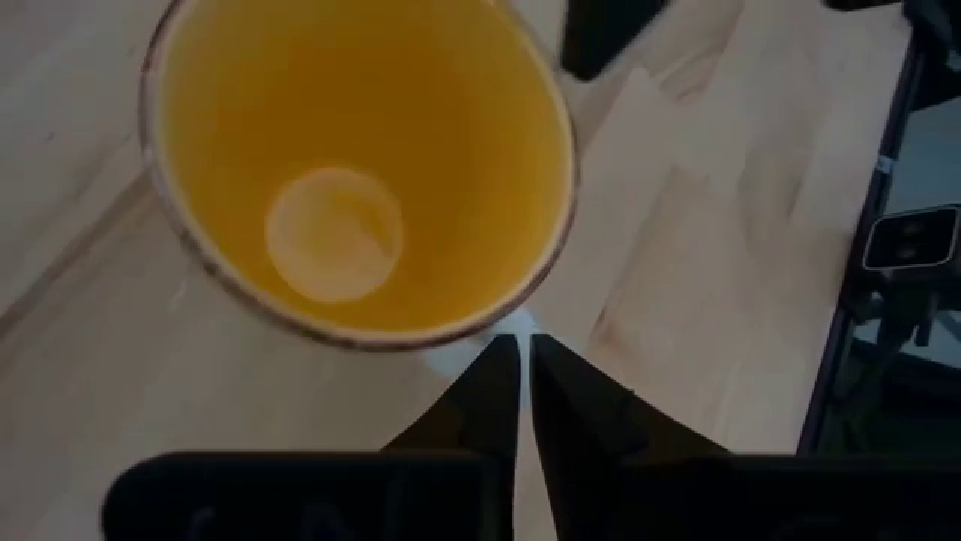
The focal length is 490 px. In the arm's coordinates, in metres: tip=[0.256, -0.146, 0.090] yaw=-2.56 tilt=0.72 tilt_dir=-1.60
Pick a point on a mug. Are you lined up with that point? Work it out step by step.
Mug: pixel (358, 136)
Going straight down, the gripper lands at: (403, 371)
Error right in the image ≈ -0.033 m
Error up in the image ≈ 0.068 m
Image right, in the arm's axes = (cos(yaw), sin(yaw)) = (cos(-2.56), sin(-2.56)) = (-0.836, -0.549)
Image up, in the arm's axes = (-sin(yaw), cos(yaw)) = (0.549, -0.836)
Move = error right × image right + error up × image up = -0.033 × (-0.836, -0.549) + 0.068 × (0.549, -0.836) = (0.065, -0.039) m
Goal = tip + move = (0.256, -0.146) + (0.065, -0.039) = (0.321, -0.185) m
Length of the move = √(0.065² + (-0.039)²) = 0.076 m
Lined up (within 0.02 m)? 0.076 ≥ 0.02, so no
